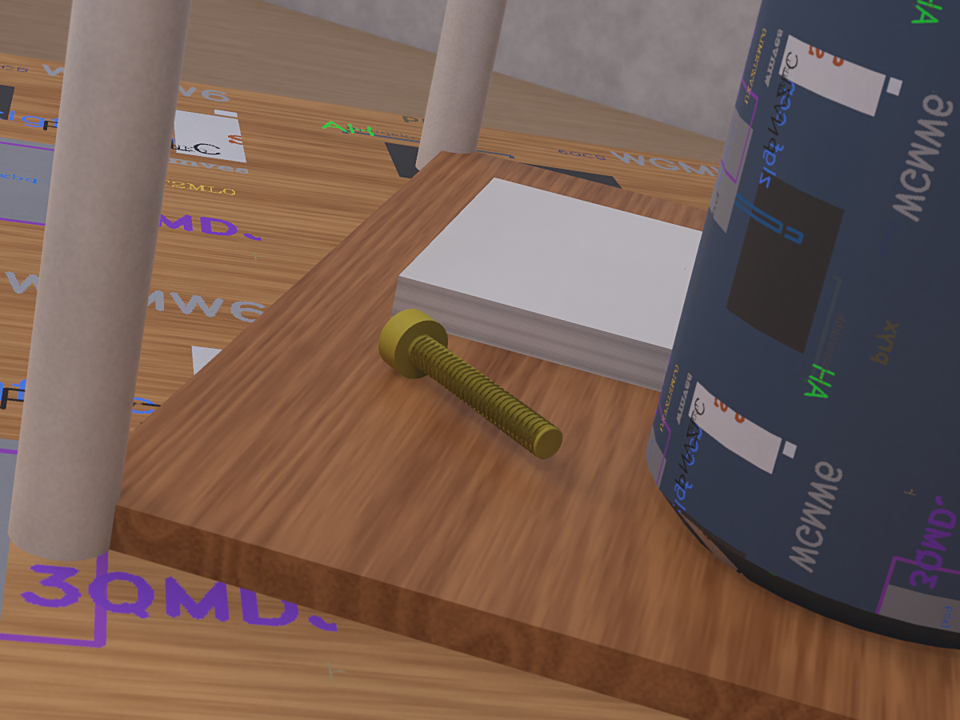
Q: I need to know which of the point at <729, 418> and the bolt at <430, 356> is farther from the camera.
A: bolt at <430, 356>
Q: I need to know which of the point at <719, 562> and the point at <411, 310> is farther from the camera.
A: point at <411, 310>
Q: How far is the bolt at <430, 356> away from the point at <719, 562>? (Unit: millimeters) Leave out the unit.
A: 67
